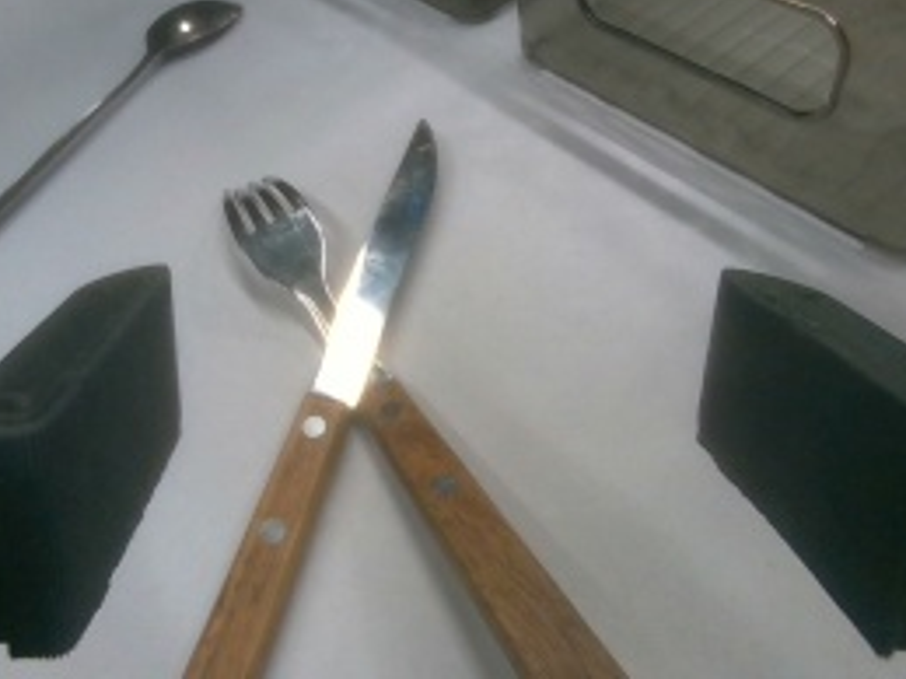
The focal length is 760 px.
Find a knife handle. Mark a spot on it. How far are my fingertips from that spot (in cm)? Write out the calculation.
Where the fingertips would meet: at (430, 303), depth ≈ 11.2 cm
Knife handle: at (232, 645), depth ≈ 15.9 cm
Ahead = object depth - fingertip depth = 15.9 - 11.2 = 4.7 cm
Right of the fingertips ≈ -3.8 cm
Down from the fingertips ≈ 7.5 cm
Distance = √(ahead² + right² + down²) = √(4.7² + (-3.8)² + 7.5²) = 9.6 cm
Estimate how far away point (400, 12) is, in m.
0.320
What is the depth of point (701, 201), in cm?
22.6
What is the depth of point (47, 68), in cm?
34.3
